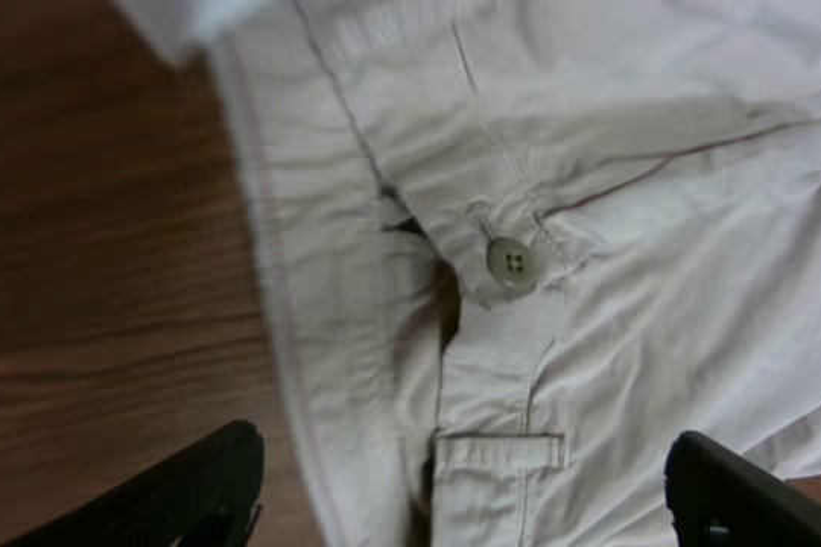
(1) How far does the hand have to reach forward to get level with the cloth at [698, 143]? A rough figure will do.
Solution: 133 millimetres
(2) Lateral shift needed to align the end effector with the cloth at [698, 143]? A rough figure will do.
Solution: right: 95 millimetres
